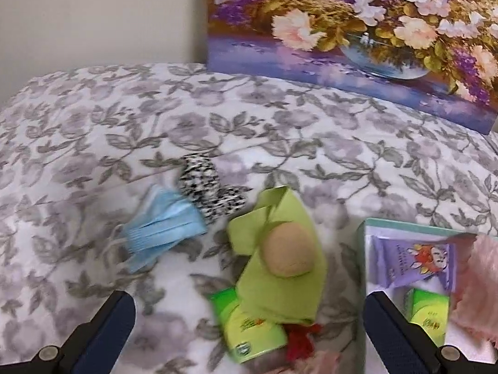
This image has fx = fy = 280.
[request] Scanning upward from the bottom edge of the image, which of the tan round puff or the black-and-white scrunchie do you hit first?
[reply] The tan round puff.
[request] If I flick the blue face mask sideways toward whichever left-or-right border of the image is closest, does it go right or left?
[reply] Left.
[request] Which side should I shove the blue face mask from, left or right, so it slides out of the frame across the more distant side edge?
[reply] Left.
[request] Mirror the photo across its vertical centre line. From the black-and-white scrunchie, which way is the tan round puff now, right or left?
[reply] Left.
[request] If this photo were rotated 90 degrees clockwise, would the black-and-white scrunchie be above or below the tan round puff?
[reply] Above.
